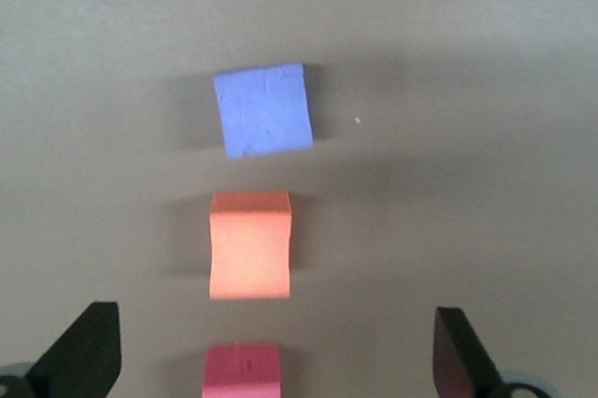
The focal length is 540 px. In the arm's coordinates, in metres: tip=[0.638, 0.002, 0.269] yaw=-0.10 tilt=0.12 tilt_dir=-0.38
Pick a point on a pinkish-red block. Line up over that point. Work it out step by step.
Pinkish-red block: pixel (241, 378)
Spot straight below the gripper: (261, 172)
Offset right in the picture ~ -0.022 m
Offset up in the picture ~ -0.156 m
Picture right, in the arm's axes = (cos(yaw), sin(yaw)) = (cos(-0.10), sin(-0.10)) = (0.995, -0.100)
Picture up, in the arm's axes = (-sin(yaw), cos(yaw)) = (0.100, 0.995)
Move = offset right * picture right + offset up * picture up = -0.022 * (0.995, -0.100) + (-0.156) * (0.100, 0.995) = (-0.037, -0.153) m
Goal = tip + move = (0.638, 0.002) + (-0.037, -0.153) = (0.601, -0.151) m
Length of the move = sqrt((-0.037)**2 + (-0.153)**2) = 0.157 m
Already lined up (within 0.02 m)? 0.157 >= 0.02, so no
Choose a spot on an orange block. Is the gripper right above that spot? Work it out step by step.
Orange block: pixel (250, 222)
Spot straight below the gripper: (261, 172)
Offset right in the picture ~ -0.010 m
Offset up in the picture ~ -0.026 m
Picture right, in the arm's axes = (cos(yaw), sin(yaw)) = (cos(-0.10), sin(-0.10)) = (0.995, -0.100)
Picture up, in the arm's axes = (-sin(yaw), cos(yaw)) = (0.100, 0.995)
Move = offset right * picture right + offset up * picture up = -0.010 * (0.995, -0.100) + (-0.026) * (0.100, 0.995) = (-0.013, -0.025) m
Goal = tip + move = (0.638, 0.002) + (-0.013, -0.025) = (0.625, -0.023) m
Length of the move = sqrt((-0.013)**2 + (-0.025)**2) = 0.028 m
Lined up (within 0.02 m)? 0.028 >= 0.02, so no
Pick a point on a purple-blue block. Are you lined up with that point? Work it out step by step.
Purple-blue block: pixel (262, 101)
Spot straight below the gripper: (261, 172)
Offset right in the picture ~ 0.001 m
Offset up in the picture ~ 0.061 m
Picture right, in the arm's axes = (cos(yaw), sin(yaw)) = (cos(-0.10), sin(-0.10)) = (0.995, -0.100)
Picture up, in the arm's axes = (-sin(yaw), cos(yaw)) = (0.100, 0.995)
Move = offset right * picture right + offset up * picture up = 0.001 * (0.995, -0.100) + 0.061 * (0.100, 0.995) = (0.007, 0.061) m
Goal = tip + move = (0.638, 0.002) + (0.007, 0.061) = (0.645, 0.063) m
Length of the move = sqrt(0.007**2 + 0.061**2) = 0.061 m
Lined up (within 0.02 m)? 0.061 >= 0.02, so no
